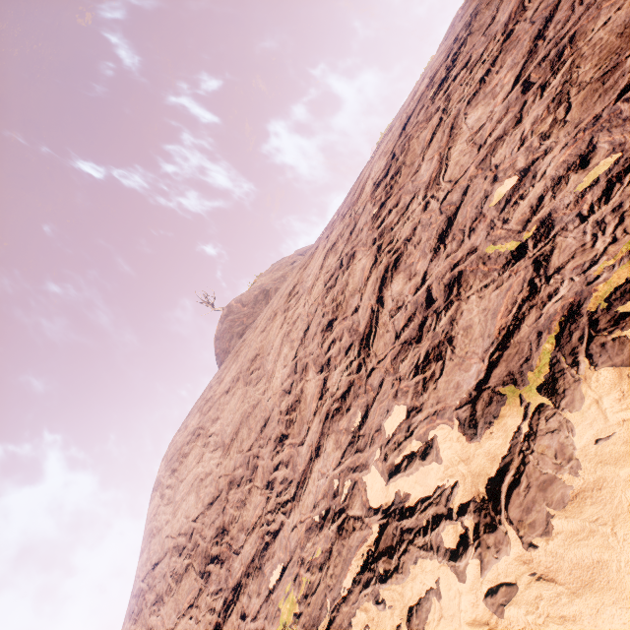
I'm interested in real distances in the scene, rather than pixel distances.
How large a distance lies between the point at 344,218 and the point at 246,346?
7.15 m

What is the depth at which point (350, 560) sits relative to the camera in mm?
3365

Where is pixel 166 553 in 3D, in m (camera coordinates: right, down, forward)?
(-4.64, 7.47, 9.86)

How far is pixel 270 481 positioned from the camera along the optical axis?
729 cm

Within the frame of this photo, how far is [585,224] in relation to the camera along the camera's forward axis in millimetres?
2547

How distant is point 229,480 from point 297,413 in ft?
12.0

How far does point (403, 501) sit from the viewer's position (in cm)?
298

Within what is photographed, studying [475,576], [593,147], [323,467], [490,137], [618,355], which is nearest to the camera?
[618,355]

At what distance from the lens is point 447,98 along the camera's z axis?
6.43 m

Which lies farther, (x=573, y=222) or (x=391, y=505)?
(x=391, y=505)

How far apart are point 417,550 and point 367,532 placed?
1017mm

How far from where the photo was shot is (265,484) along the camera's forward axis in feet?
24.5

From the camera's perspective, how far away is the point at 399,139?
323 inches

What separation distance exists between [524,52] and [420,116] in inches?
118

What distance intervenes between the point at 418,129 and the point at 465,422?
271 inches

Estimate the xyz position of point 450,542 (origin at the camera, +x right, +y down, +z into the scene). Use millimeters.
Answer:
(940, 1583, 2188)

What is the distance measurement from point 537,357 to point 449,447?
3.44 ft

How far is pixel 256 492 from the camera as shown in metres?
7.69

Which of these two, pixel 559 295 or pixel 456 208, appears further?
pixel 456 208

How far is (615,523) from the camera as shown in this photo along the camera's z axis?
134 centimetres

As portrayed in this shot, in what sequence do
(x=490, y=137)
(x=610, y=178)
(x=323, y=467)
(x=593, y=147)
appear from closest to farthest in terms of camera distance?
1. (x=610, y=178)
2. (x=593, y=147)
3. (x=490, y=137)
4. (x=323, y=467)

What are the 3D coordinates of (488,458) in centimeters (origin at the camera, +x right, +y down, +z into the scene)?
(127, 105, 230)

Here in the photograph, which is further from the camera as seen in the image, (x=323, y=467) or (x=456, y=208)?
(x=323, y=467)
